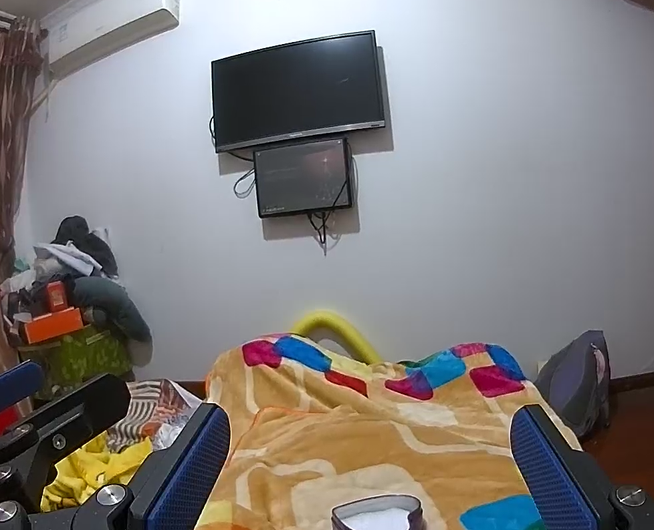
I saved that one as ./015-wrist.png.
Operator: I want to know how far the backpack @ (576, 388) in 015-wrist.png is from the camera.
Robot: Seen from the camera, the backpack @ (576, 388) in 015-wrist.png lies at a depth of 4.2 ft.
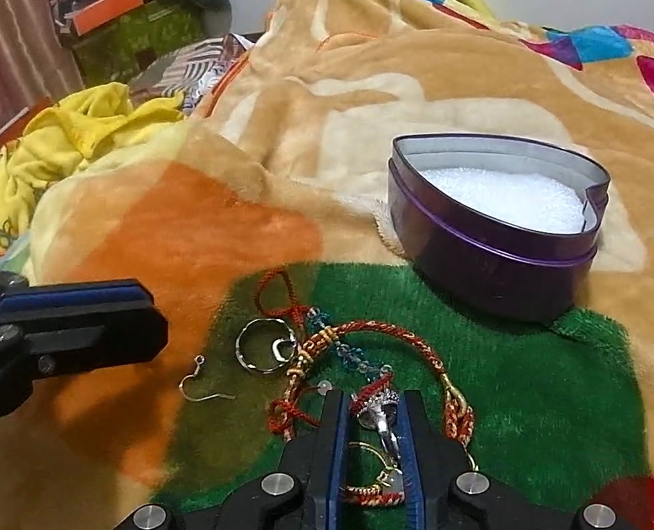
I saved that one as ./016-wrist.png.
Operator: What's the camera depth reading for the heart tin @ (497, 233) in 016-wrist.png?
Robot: From where the picture was taken, the heart tin @ (497, 233) in 016-wrist.png is about 0.4 ft away.
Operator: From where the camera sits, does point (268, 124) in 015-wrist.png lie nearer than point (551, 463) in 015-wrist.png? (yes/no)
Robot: no
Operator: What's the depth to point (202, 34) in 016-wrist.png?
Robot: From where the picture was taken, point (202, 34) in 016-wrist.png is about 5.2 ft away.
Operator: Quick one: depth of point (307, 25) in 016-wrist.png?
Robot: The photo places point (307, 25) in 016-wrist.png at a depth of 1.8 ft.
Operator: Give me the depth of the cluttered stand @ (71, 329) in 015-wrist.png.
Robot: From where the picture was taken, the cluttered stand @ (71, 329) in 015-wrist.png is about 5.0 ft away.
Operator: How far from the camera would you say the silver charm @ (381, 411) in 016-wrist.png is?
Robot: The distance between the camera and the silver charm @ (381, 411) in 016-wrist.png comes out to 0.4 ft.
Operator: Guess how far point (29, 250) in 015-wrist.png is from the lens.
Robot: Point (29, 250) in 015-wrist.png has a depth from the camera of 6.4 ft.
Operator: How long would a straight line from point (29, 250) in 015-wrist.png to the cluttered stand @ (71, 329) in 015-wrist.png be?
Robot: Point (29, 250) in 015-wrist.png and the cluttered stand @ (71, 329) in 015-wrist.png are 2.8 ft apart.
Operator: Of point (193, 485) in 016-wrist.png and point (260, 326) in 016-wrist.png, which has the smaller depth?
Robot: In the depth comparison of point (193, 485) in 016-wrist.png and point (260, 326) in 016-wrist.png, the closer one is point (193, 485) in 016-wrist.png.
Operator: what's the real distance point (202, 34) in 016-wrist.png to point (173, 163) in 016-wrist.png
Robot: The distance separating point (202, 34) in 016-wrist.png and point (173, 163) in 016-wrist.png is roughly 5.8 ft.
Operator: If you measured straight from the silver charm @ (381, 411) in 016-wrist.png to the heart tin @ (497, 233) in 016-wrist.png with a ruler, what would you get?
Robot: A straight line from the silver charm @ (381, 411) in 016-wrist.png to the heart tin @ (497, 233) in 016-wrist.png would be 0.2 ft long.
